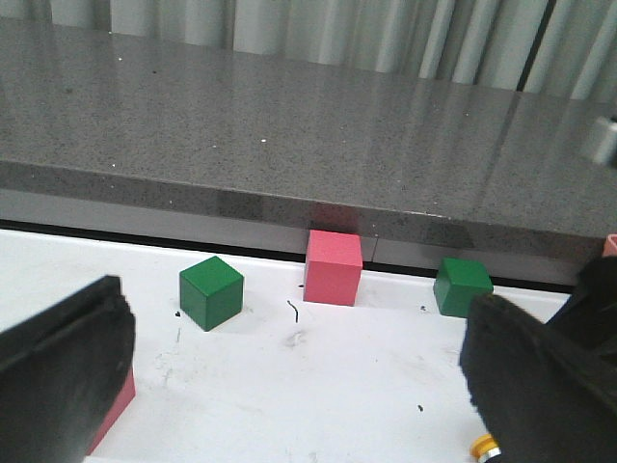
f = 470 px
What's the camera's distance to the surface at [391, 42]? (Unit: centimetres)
107.3 cm.
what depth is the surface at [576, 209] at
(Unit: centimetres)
62.2 cm.
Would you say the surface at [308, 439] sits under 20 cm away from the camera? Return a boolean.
False
